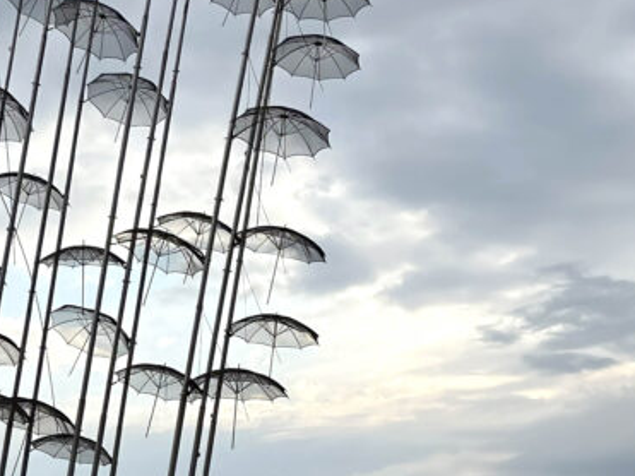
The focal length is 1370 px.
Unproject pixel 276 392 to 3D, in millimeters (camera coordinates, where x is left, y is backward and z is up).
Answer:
(607, -20166, -2289)

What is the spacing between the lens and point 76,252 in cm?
2142

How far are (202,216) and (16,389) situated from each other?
14.3 feet

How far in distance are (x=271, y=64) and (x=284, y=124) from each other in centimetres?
91

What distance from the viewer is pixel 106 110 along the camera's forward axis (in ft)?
71.3

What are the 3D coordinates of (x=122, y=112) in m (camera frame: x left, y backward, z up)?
(3.11, -21.73, 2.01)

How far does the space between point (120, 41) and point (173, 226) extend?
306 cm

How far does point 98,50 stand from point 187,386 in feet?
19.3

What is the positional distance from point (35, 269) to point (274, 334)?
12.2 ft

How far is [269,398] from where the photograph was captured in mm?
20152

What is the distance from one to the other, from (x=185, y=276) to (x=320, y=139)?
295cm

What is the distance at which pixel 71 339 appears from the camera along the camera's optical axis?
69.2ft

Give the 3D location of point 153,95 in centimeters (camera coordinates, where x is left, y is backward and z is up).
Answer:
(260, -2157, 226)

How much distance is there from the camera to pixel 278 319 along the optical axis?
20398 mm

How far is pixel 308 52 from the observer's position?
821 inches

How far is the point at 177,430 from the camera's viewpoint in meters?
18.8

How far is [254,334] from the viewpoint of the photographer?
20584mm

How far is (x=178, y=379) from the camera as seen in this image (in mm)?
21318
